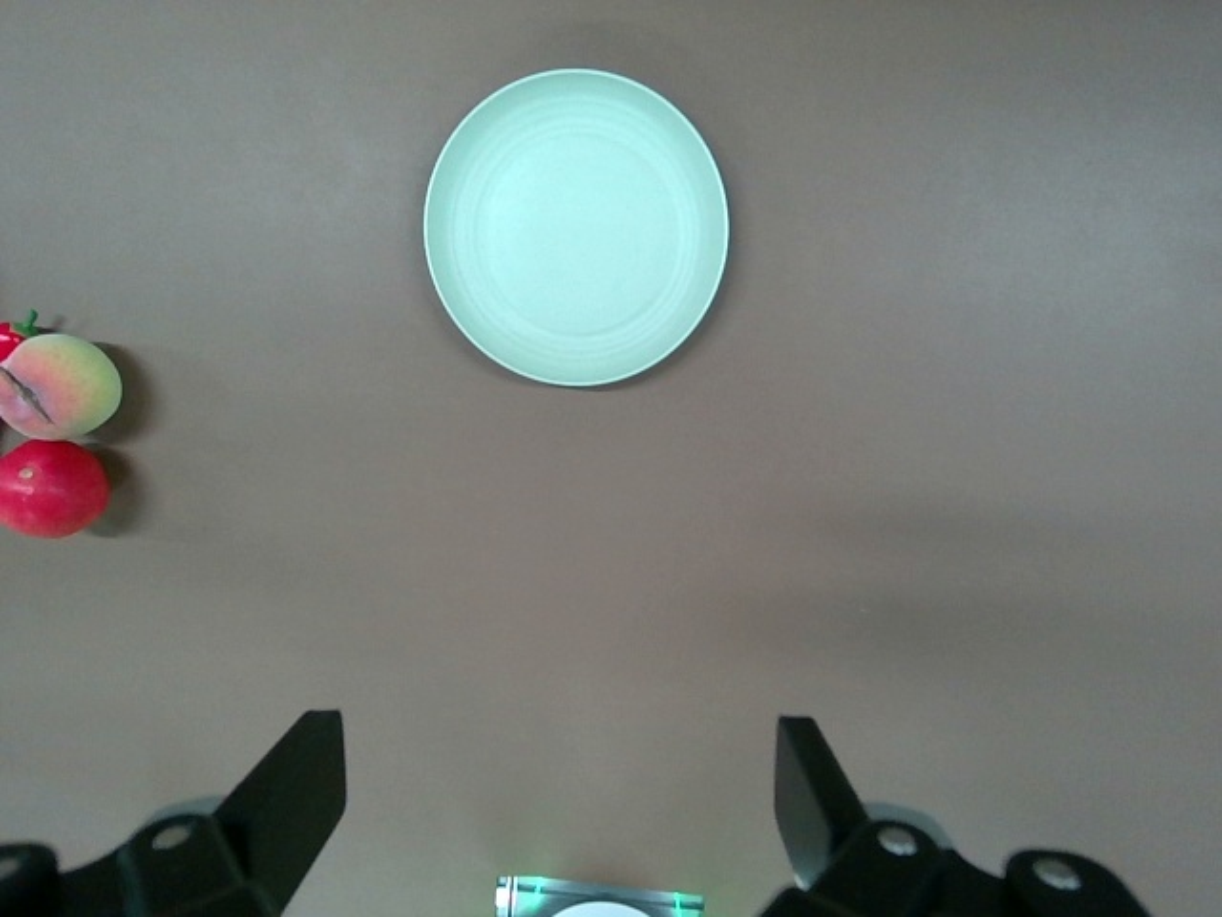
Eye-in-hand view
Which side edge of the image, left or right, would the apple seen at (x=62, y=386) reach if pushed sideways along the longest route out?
Right
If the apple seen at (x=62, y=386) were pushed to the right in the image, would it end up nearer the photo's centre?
Yes
